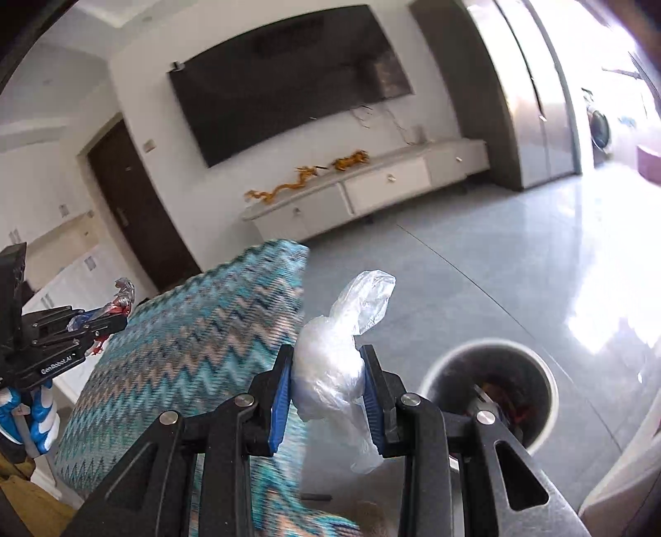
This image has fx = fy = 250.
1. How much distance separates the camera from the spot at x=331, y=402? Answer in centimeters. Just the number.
10.1
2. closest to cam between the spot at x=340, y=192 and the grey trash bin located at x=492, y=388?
grey trash bin located at x=492, y=388
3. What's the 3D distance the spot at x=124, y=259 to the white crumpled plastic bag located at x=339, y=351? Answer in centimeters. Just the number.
303.3
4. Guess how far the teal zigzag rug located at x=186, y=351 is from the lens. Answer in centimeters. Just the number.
35.4
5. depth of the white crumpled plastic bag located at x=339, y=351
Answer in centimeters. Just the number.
11.0
